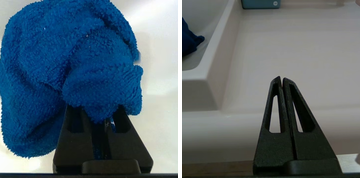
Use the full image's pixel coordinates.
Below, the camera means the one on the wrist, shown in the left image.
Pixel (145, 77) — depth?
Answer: About 18.7 cm
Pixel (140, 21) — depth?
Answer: About 18.2 cm
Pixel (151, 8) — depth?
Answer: About 17.8 cm
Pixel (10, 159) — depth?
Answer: About 18.1 cm
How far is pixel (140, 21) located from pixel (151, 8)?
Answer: About 1.6 cm
